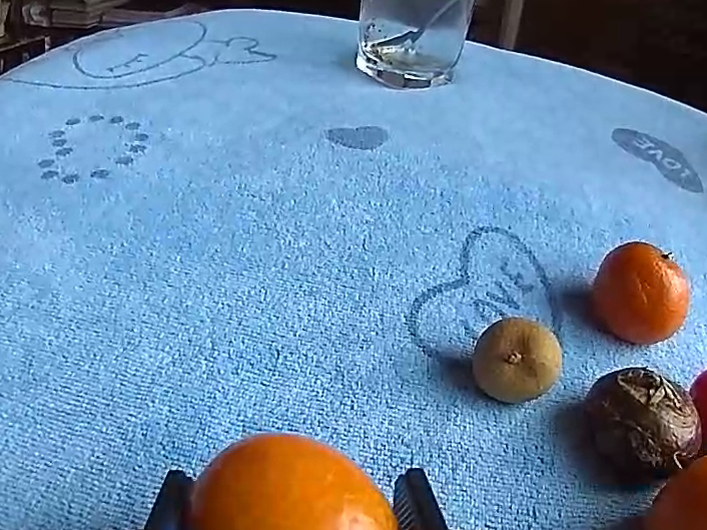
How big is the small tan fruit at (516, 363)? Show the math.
Actual span ≈ 2.6 cm
Edge pixels: (516, 317), (516, 402)
Apparent span = 402 - 317 = 85 px
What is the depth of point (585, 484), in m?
0.161
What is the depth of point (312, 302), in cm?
20.6
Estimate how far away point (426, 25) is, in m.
0.355
